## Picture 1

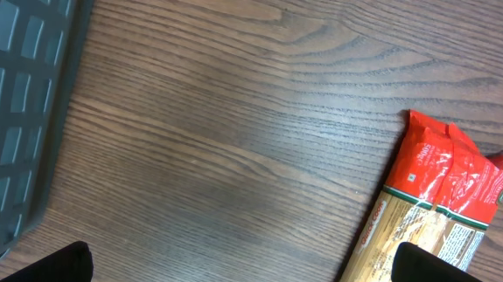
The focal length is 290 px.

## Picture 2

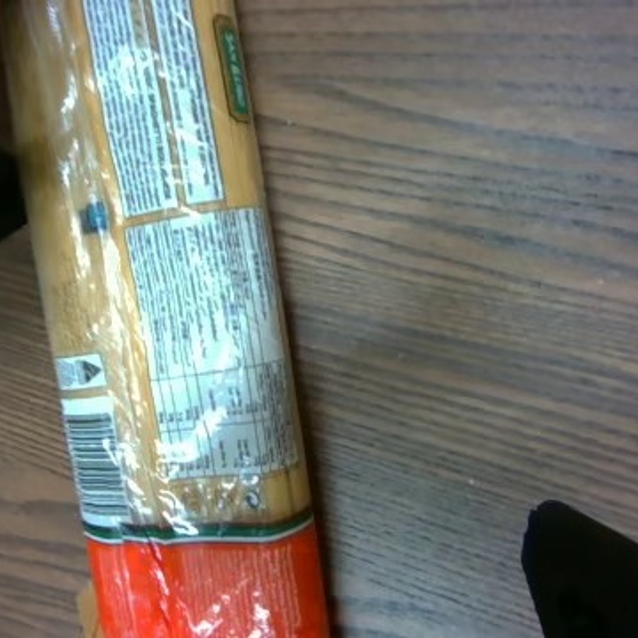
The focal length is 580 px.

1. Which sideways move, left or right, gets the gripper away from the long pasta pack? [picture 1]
Left.
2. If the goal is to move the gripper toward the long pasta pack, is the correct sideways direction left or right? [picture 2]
Left.
